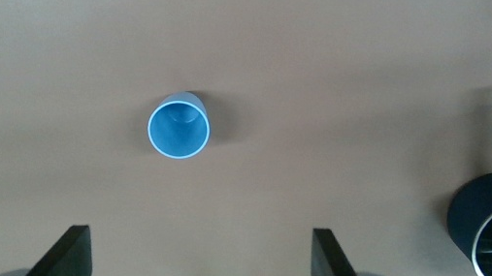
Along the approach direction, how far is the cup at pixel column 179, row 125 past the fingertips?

0.413 m.

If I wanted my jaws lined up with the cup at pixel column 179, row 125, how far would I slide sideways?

Should be 0.063 m left.

